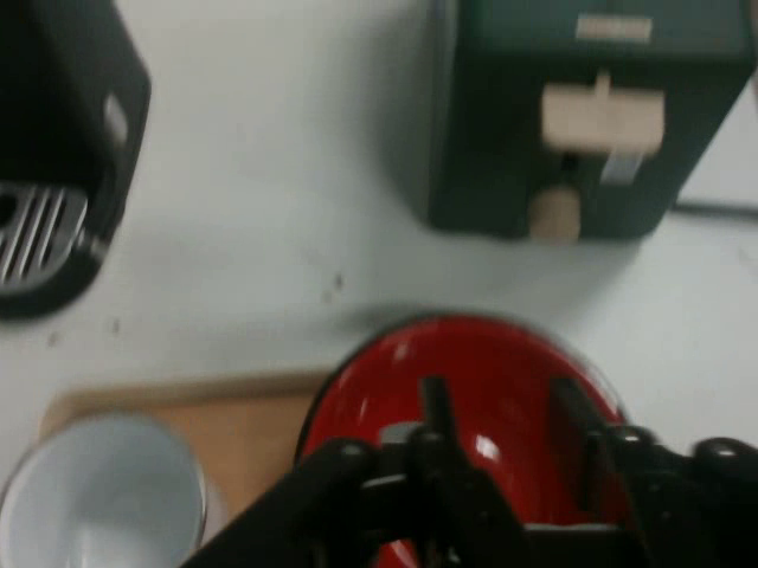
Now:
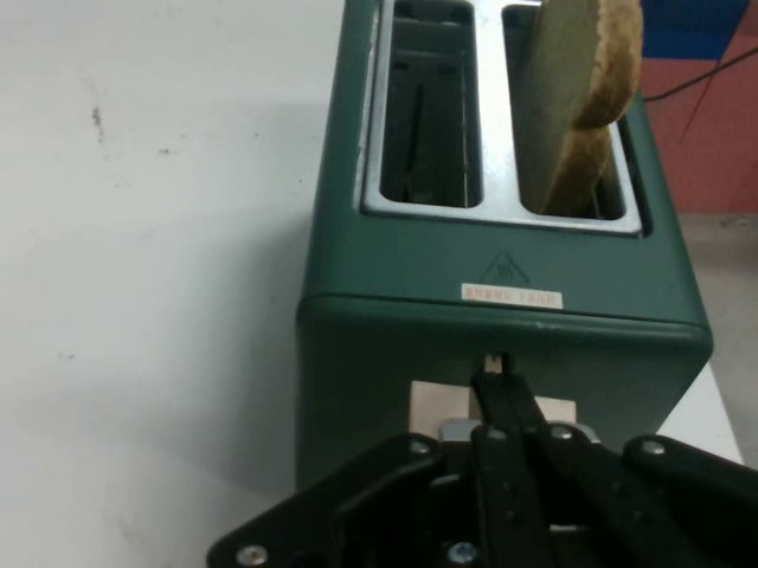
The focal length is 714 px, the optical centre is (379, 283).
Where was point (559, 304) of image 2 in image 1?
[649, 32]
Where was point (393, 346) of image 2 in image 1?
[525, 73]
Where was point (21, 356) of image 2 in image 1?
[203, 132]
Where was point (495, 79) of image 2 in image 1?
out of view
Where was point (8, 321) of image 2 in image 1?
[186, 106]
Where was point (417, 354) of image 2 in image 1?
[542, 79]
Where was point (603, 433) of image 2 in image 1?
[675, 139]
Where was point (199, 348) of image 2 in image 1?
[338, 120]
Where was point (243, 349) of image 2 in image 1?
[373, 120]
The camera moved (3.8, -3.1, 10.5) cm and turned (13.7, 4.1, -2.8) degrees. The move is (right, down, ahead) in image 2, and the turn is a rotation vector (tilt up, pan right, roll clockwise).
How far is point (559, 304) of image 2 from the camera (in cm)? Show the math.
In image 1: (649, 32)
Lens distortion: small
Corrected for the turn = (649, 32) rotated by (-13.7, -4.1, 2.8) degrees = (587, 227)
Parallax in y = 227 − 304 = -77 px
Pixels from centre = 227 − 283 = -56 px
Depth = (focal length × move down − pixels from centre × move ahead) / parallax = (714 × (-3.1) − (-56) × 10.5) / (-77) = (-2213.4 − (-588)) / (-77) = -1625.4 / (-77) = 21.1 cm
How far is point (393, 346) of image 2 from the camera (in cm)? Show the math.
In image 1: (525, 73)
Lens distortion: small
Corrected for the turn = (525, 73) rotated by (-13.7, -4.1, 2.8) degrees = (473, 257)
Parallax in y = 257 − 346 = -89 px
Pixels from centre = 257 − 283 = -26 px
Depth = (focal length × move down − pixels from centre × move ahead) / parallax = (714 × (-3.1) − (-26) × 10.5) / (-89) = (-2213.4 − (-273)) / (-89) = -1940.4 / (-89) = 21.8 cm
